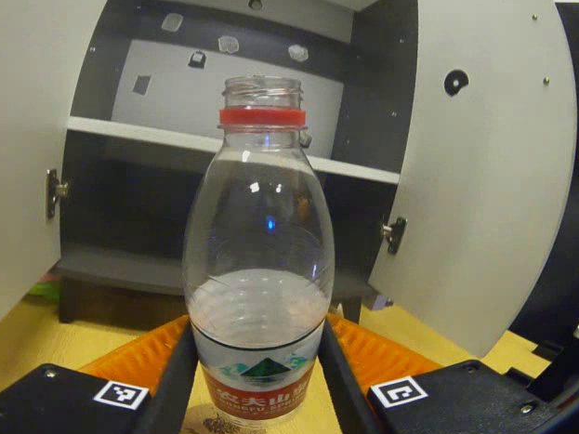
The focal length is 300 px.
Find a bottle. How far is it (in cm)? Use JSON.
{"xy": [257, 256], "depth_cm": 8.9}
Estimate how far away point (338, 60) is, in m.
0.644
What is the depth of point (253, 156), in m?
0.095
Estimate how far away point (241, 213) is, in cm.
9.0
